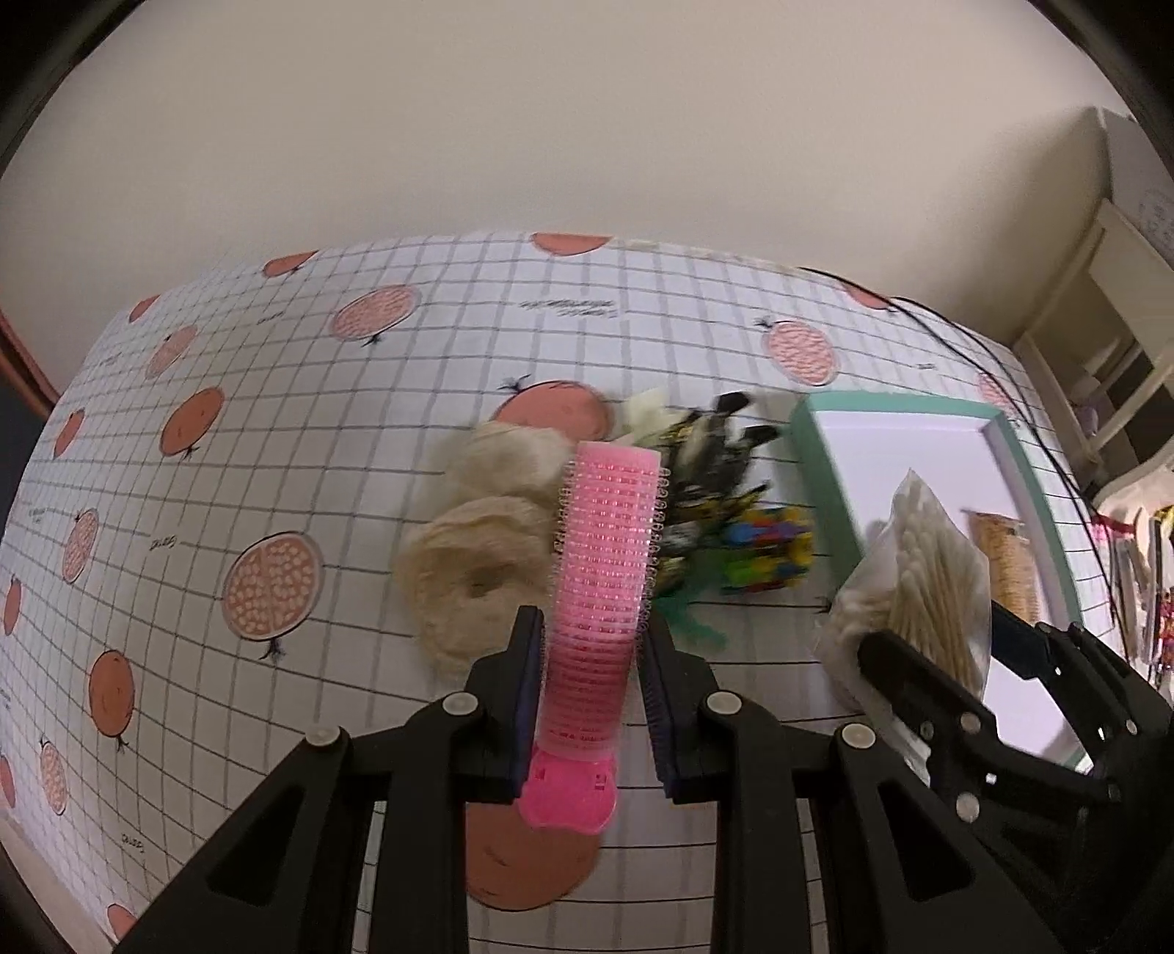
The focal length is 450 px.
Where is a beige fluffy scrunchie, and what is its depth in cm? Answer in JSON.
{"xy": [478, 564], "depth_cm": 18.3}
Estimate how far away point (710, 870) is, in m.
0.146
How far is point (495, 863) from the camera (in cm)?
14.6
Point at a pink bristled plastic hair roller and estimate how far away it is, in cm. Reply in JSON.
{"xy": [613, 494], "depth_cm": 10.5}
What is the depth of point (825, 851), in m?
0.052
